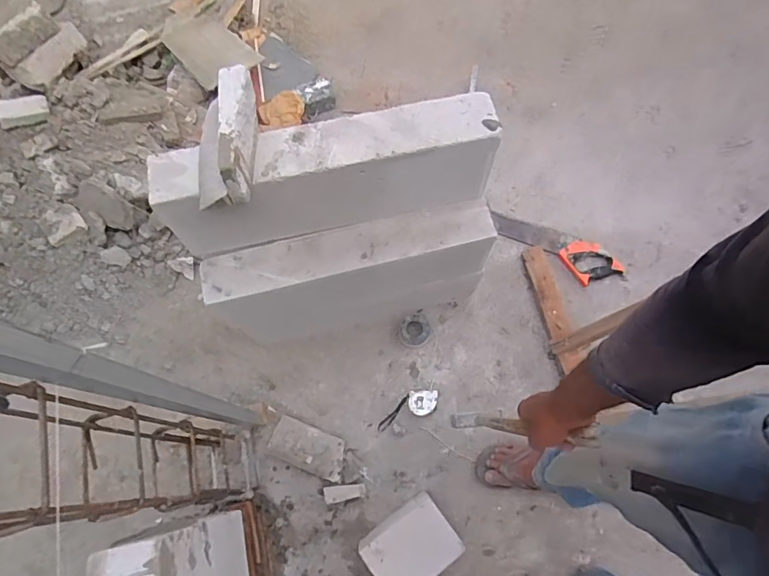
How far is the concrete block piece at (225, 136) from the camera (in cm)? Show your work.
Edge pixels: (237, 65), (221, 203)
Actual size ≈ 22.1 cm
Size in the image = √((237 − 221)² + (203 − 65)²) = 139 px
Focal length ≈ 480 px
Depth = focal length × actual size ÷ size in the image = 480 × 22.1 ÷ 139 = 76.3 cm
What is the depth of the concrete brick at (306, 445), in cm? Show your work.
Edge pixels: (270, 433), (344, 465)
Actual size ≈ 20.2 cm
Size in the image = √((344 − 270)² + (465 − 433)²) = 81 px
Depth = focal length × actual size ÷ size in the image = 480 × 20.2 ÷ 81 = 119.7 cm
